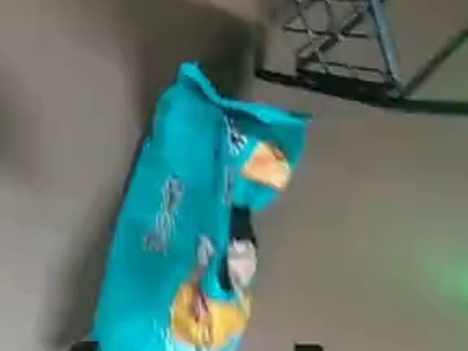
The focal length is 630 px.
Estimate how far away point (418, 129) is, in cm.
31.5
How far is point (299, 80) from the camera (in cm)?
22.7
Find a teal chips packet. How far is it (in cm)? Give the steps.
Position in the image: (192, 244)
Opposite edges: (115, 228), (254, 273)
Size in the image = √((254 − 115)² + (273 − 228)²) = 146 px
Actual size ≈ 4.9 cm
Distance = focal length × actual size ÷ size in the image = 630 × 4.9 ÷ 146 = 21.1 cm
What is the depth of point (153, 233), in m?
0.204
